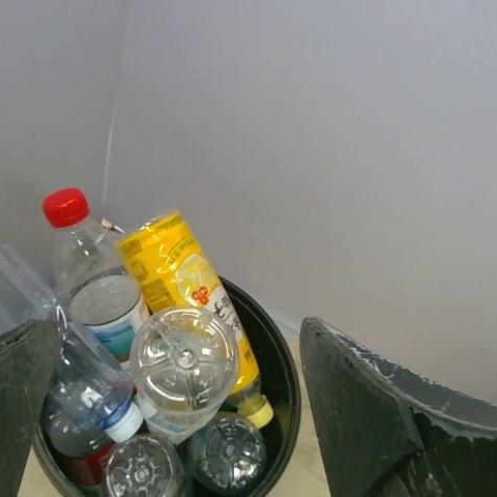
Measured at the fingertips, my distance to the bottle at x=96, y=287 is 22.8 centimeters.
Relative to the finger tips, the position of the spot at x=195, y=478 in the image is lower.
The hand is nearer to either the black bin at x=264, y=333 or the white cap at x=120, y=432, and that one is the white cap.
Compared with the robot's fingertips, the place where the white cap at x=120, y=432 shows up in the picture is lower.
